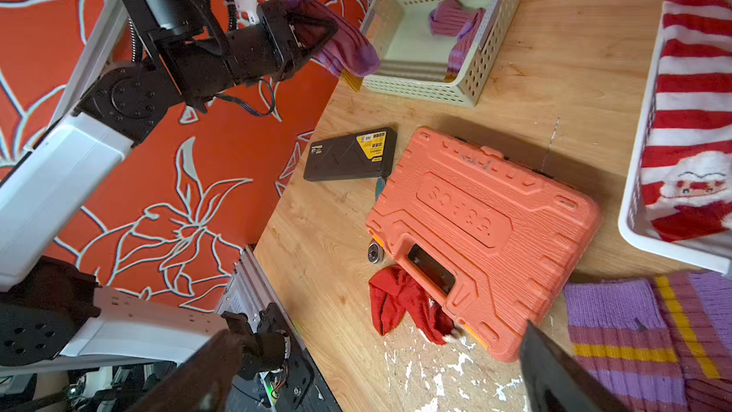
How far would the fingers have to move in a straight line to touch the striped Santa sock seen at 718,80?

35.1 centimeters.

